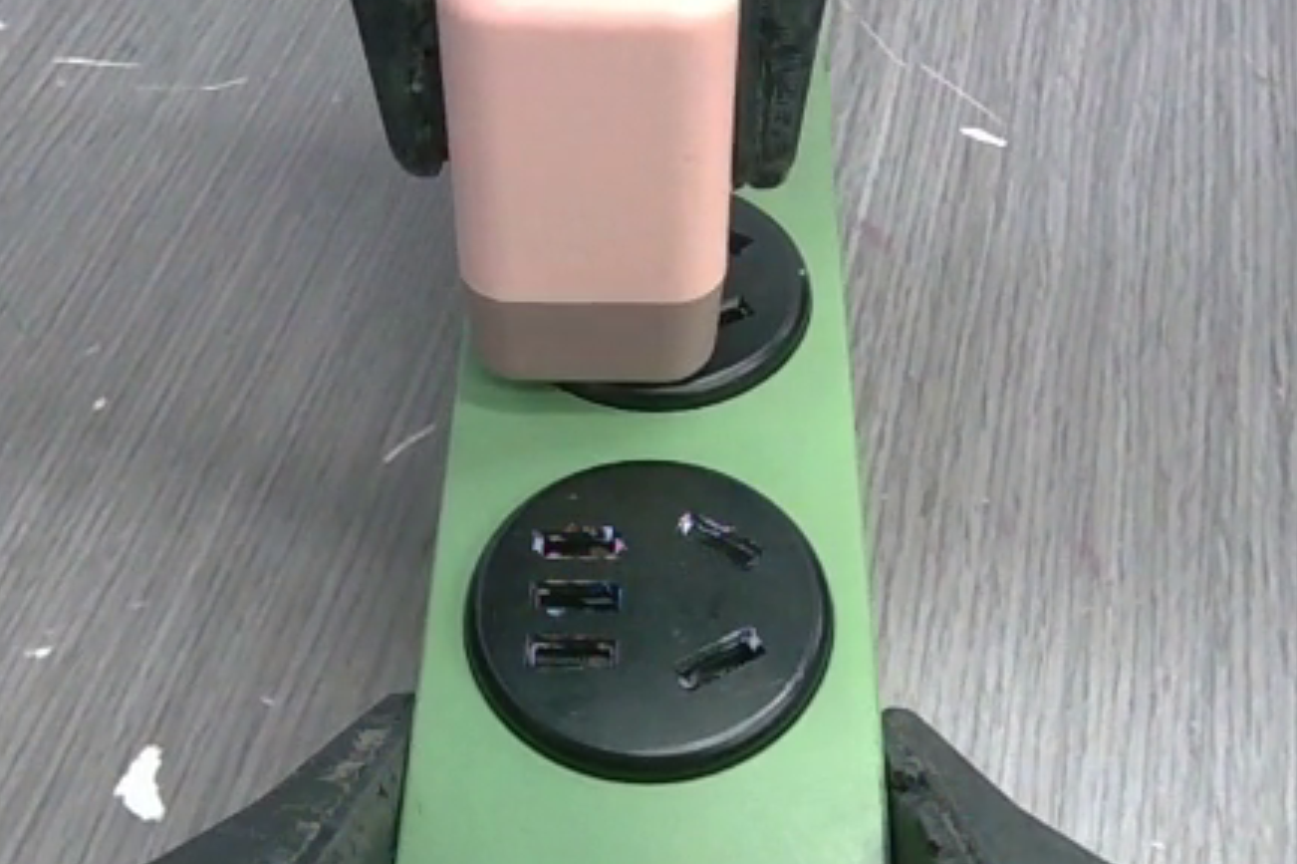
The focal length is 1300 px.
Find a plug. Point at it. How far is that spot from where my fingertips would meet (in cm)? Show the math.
Where the fingertips would meet: pixel (641, 738), depth ≈ 14.9 cm
Plug: pixel (584, 127), depth ≈ 11.2 cm
Ahead = object depth - fingertip depth = 11.2 - 14.9 = -3.7 cm
Right of the fingertips ≈ -0.4 cm
Down from the fingertips ≈ -5.7 cm
Straight-line distance = √(ahead² + right² + down²) = √((-3.7)² + (-0.4)² + (-5.7)²) = 6.8 cm
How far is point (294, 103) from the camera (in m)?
0.24
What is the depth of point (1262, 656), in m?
0.19
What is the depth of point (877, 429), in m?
0.21
